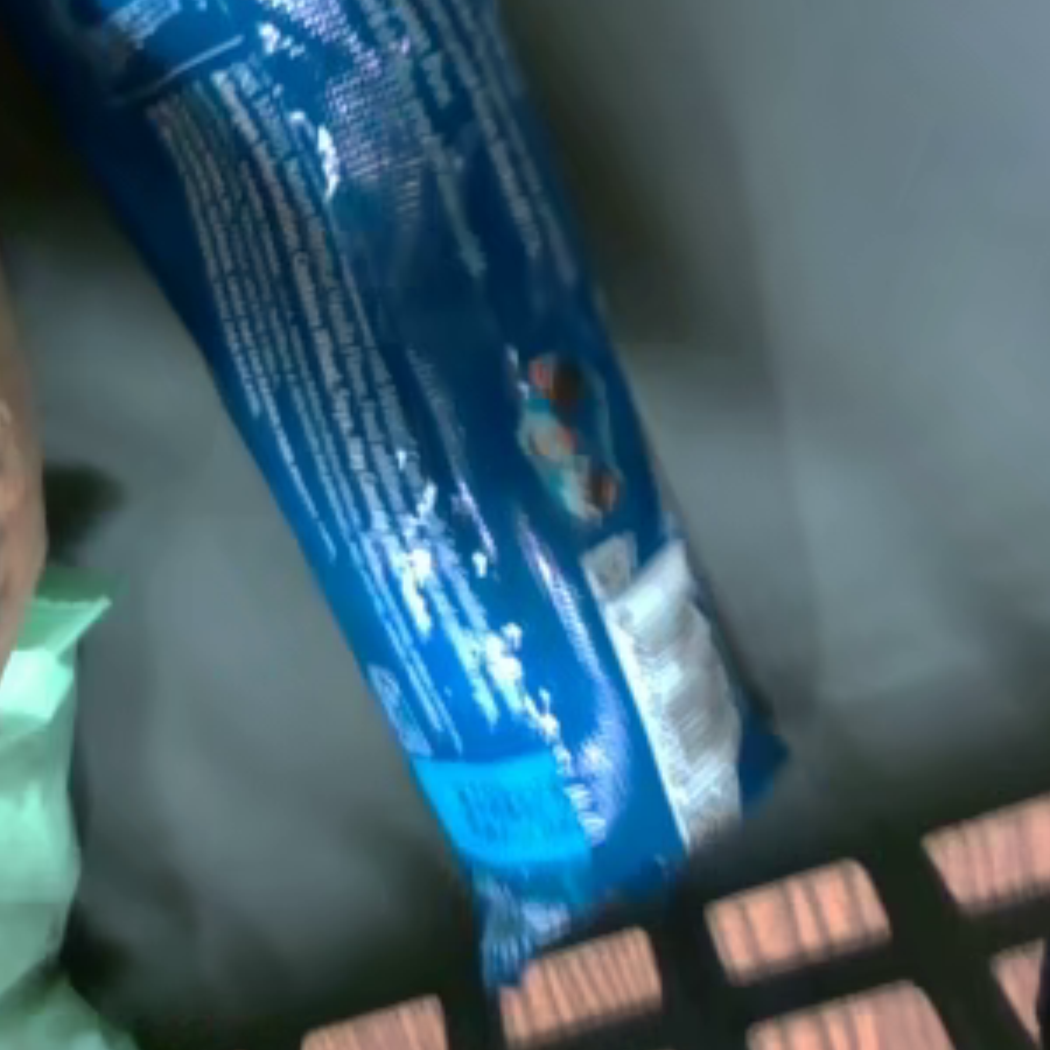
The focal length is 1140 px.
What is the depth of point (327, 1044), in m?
0.193
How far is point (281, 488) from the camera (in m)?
0.142
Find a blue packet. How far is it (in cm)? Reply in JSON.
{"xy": [264, 40], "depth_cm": 11.5}
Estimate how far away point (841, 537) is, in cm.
17.6
